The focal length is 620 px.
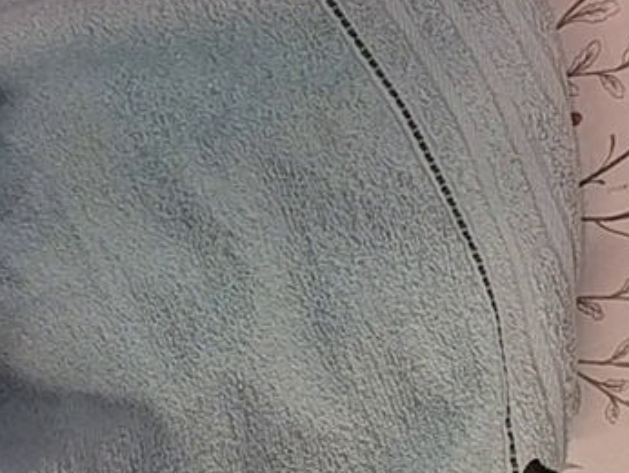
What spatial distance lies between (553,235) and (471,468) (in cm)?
7.5

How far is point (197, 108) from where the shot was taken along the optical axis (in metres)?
0.20

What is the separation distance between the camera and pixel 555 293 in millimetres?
154

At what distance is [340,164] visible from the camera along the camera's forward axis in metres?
0.19

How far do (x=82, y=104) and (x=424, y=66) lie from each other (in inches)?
4.85

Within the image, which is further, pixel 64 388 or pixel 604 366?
pixel 64 388

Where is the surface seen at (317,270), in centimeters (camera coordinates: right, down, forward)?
(0.1, 1.0, 19.3)

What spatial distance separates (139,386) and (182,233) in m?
0.06

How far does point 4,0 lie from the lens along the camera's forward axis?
8.84 inches

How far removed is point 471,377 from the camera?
182 millimetres

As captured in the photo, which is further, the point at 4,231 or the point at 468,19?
the point at 4,231

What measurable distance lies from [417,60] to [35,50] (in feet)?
0.44

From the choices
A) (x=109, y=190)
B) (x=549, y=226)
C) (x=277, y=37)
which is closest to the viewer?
(x=549, y=226)

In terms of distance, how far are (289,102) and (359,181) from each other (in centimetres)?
3.3

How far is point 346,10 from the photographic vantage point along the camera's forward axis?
177 mm

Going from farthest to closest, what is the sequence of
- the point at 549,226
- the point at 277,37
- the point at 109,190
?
the point at 109,190, the point at 277,37, the point at 549,226

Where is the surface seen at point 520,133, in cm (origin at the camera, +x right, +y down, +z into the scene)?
(5.7, -2.8, 16.4)

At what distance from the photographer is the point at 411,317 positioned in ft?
0.62

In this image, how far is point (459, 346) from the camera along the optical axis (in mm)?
184

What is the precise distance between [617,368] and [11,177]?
0.23 meters

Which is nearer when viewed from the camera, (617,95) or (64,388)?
(617,95)

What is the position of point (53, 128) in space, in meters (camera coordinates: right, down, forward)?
(-0.098, -0.040, 0.216)

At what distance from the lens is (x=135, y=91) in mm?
201
